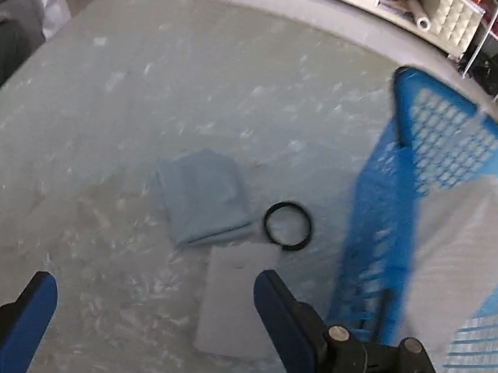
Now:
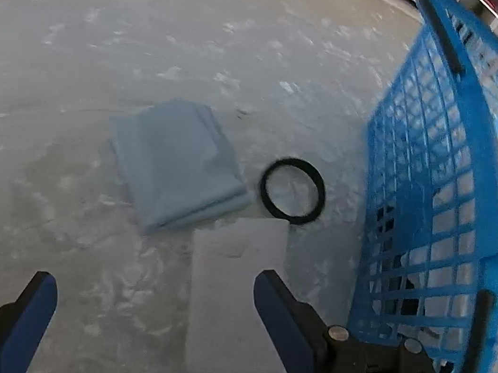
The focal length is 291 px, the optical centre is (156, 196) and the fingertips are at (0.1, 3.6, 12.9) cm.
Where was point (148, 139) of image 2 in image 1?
[185, 179]
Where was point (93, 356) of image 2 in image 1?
[124, 334]
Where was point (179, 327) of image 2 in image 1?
[194, 318]
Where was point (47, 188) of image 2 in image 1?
[104, 207]
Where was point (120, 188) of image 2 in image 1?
[162, 212]
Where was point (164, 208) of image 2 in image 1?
[192, 230]
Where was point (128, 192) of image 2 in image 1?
[168, 216]
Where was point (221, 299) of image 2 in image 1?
[227, 299]
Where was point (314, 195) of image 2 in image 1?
[305, 230]
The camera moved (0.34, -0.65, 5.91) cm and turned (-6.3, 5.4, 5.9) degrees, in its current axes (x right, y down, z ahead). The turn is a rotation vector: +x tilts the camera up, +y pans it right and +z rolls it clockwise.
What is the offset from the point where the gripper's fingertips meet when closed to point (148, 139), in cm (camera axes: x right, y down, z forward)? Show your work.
In image 1: (185, 179)
Lens distortion: small
Corrected for the turn = (185, 179) rotated by (6.3, -5.4, -5.9) degrees = (154, 145)
Disparity in x = 154 − 148 = 6 px, too small to triangulate
Depth ≈ 16.7 cm
Right of the camera = (x − centre x) × depth / focal length = (148 − 156) × 16.7 / 291 = -0.5 cm
Down from the camera = (y − centre y) × depth / focal length = (139 − 196) × 16.7 / 291 = -3.3 cm
Offset = (right, down, depth) − fingertips = (-0.5, -3.3, 16.7) − (0.1, 3.6, 12.9) = (-0.6, -6.9, 3.8) cm
Between the fingers? no
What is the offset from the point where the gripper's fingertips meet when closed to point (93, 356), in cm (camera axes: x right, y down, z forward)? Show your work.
In image 1: (124, 334)
Lens distortion: too large to triangulate
Depth ≈ 13.7 cm
Right of the camera ≈ -3.4 cm
Down from the camera ≈ 8.6 cm
Offset = (right, down, depth) − fingertips = (-3.4, 8.6, 13.7) − (0.1, 3.6, 12.9) = (-3.5, 5.0, 0.8) cm
Between the fingers? no
